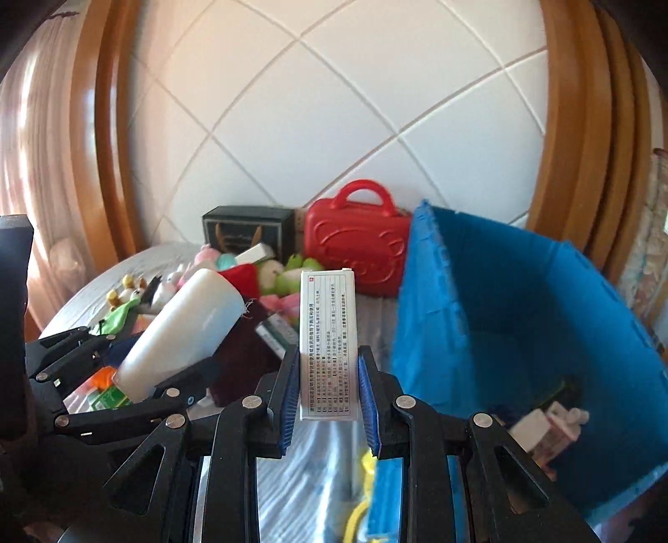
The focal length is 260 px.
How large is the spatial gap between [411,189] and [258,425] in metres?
0.700

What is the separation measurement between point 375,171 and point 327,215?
0.658 feet

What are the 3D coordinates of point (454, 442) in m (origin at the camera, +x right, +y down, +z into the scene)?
(0.038, 0.050, 0.060)

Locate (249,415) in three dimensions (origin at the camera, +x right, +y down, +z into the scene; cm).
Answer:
(-2.5, 4.1, 6.8)

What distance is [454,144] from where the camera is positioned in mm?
566

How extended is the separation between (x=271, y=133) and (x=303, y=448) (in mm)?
741

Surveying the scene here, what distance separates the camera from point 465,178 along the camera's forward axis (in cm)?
60.7

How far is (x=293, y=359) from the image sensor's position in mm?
108

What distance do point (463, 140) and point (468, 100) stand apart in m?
0.120

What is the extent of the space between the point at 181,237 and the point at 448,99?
990 millimetres

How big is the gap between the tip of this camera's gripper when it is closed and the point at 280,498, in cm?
30.2

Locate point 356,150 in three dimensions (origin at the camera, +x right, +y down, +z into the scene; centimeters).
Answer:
(6.9, -34.6, 62.4)

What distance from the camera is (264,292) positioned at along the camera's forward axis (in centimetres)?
53.2

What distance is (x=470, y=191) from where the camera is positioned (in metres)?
0.623

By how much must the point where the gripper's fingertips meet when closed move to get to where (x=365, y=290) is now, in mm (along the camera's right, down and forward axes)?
(88, -10, 530)

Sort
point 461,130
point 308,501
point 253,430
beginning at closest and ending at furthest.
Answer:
point 253,430 → point 308,501 → point 461,130

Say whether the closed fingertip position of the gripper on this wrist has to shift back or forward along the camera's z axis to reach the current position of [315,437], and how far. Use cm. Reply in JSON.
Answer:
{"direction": "forward", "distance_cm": 22.0}

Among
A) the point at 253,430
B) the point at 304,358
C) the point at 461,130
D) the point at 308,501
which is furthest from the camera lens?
the point at 461,130

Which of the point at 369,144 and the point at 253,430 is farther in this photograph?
the point at 369,144

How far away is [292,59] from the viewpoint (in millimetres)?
506

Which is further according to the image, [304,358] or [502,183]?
[502,183]

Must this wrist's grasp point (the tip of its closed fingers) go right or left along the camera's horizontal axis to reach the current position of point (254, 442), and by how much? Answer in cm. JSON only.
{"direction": "left", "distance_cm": 2.3}

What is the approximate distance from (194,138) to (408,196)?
68.8 cm

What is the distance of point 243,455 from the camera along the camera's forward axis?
52 millimetres

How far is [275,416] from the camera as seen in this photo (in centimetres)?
7.1

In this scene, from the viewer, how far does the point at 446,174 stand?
2.014 ft

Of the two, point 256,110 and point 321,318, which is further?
point 256,110
